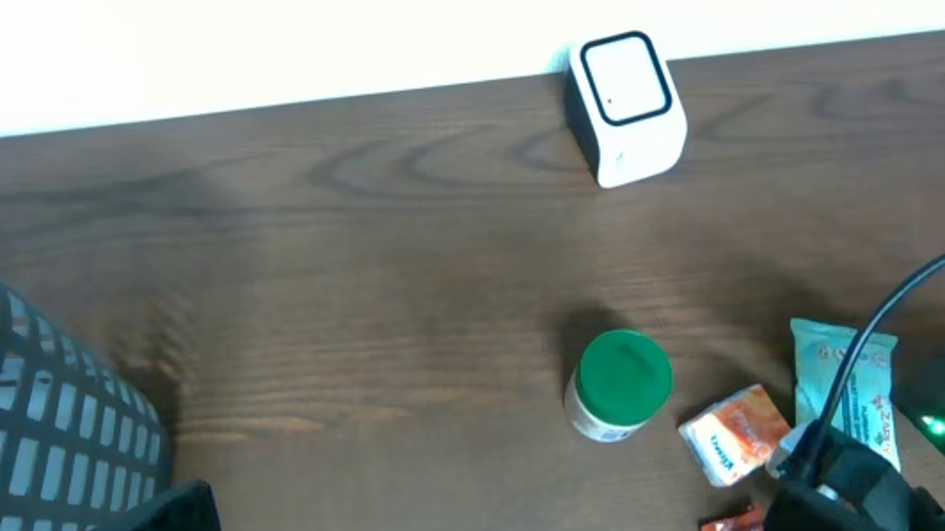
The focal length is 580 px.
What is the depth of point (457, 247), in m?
0.545
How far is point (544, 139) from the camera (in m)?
0.596
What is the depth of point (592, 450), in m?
0.469
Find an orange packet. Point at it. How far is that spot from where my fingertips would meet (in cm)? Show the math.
Where the fingertips would meet: at (481, 514), depth ≈ 9.5 cm
Orange packet: at (734, 434), depth ≈ 44.3 cm
Ahead = object depth − fingertip depth = 44.3 − 9.5 = 34.8 cm
Right of the fingertips ≈ 19.1 cm
Down from the fingertips ≈ 6.2 cm
Total distance = √(ahead² + right² + down²) = √(34.8² + 19.1² + 6.2²) = 40.2 cm
